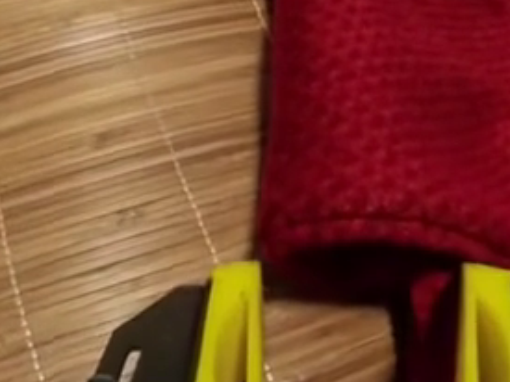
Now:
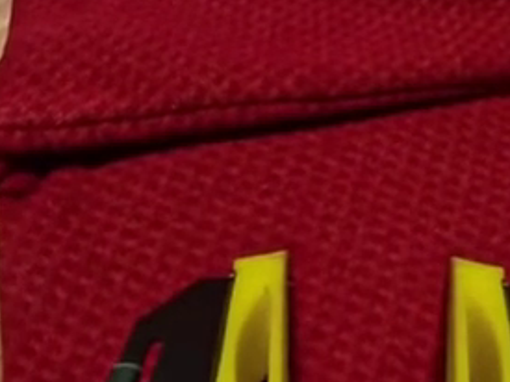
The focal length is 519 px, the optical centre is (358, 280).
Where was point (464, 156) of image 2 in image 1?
out of view
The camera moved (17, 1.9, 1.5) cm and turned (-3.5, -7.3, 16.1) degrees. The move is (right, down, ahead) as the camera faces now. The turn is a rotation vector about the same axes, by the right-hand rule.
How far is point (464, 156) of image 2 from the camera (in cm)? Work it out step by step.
Match in image 1: out of view, so can't triangulate
Estimated depth ≈ 19.8 cm
